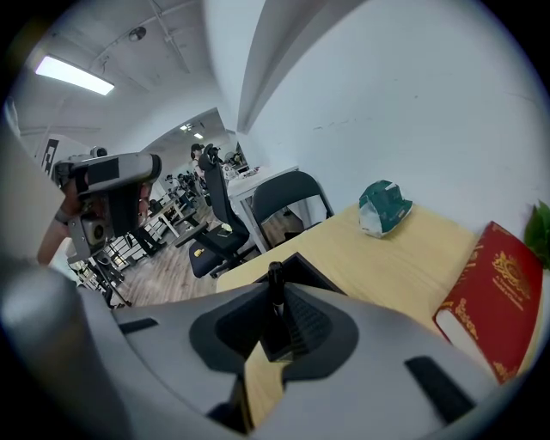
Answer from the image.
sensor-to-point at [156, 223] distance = 11 ft
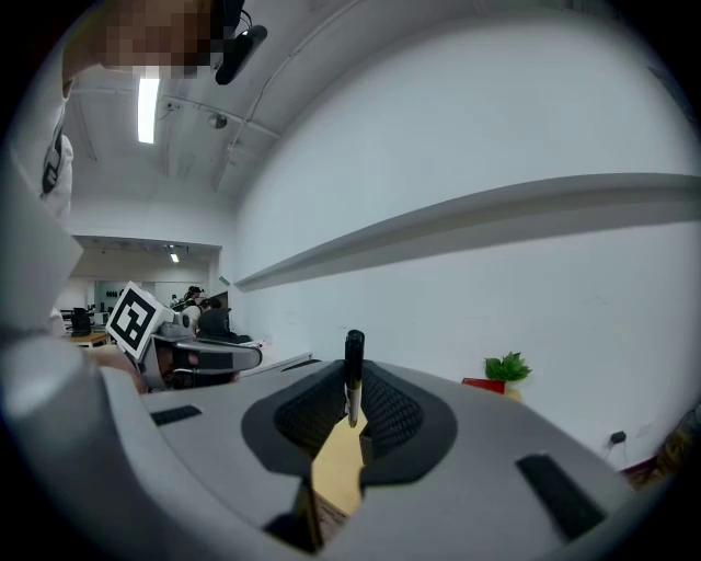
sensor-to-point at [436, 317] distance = 2 ft
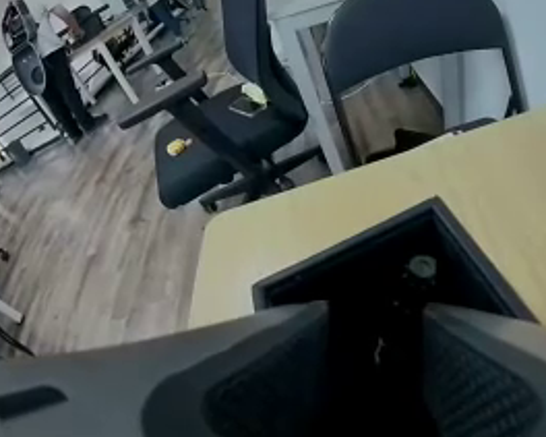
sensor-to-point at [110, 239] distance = 6 ft
